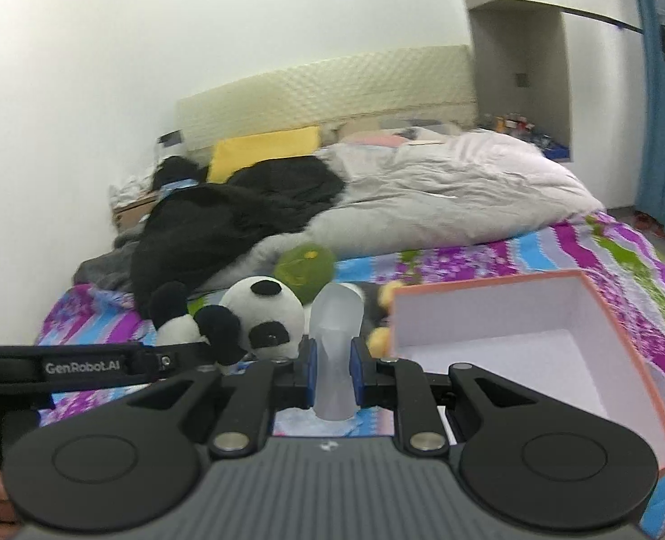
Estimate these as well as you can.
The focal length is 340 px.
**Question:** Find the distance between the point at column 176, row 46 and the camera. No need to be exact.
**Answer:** ~162 centimetres

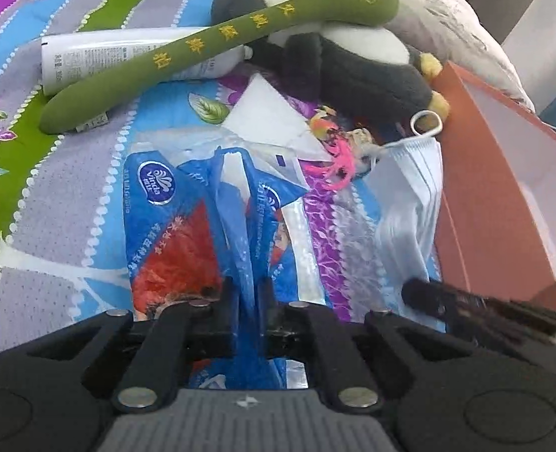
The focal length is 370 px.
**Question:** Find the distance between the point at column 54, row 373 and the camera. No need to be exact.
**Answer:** ~6 centimetres

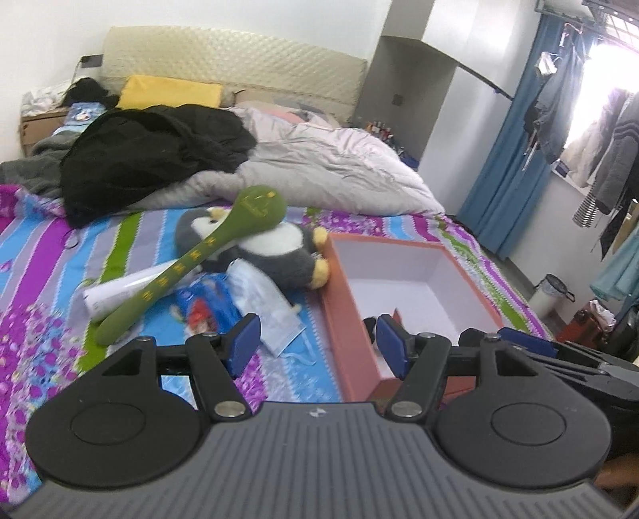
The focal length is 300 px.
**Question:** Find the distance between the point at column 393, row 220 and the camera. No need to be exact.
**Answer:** ~94 centimetres

